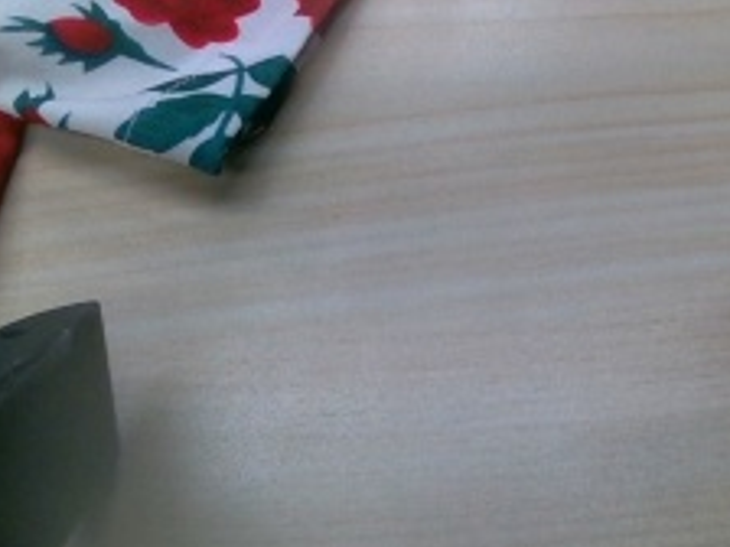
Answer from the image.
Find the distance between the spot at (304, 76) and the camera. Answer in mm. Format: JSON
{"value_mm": 128}
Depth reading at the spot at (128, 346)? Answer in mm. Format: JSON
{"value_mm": 104}
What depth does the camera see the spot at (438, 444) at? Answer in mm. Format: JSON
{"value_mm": 96}
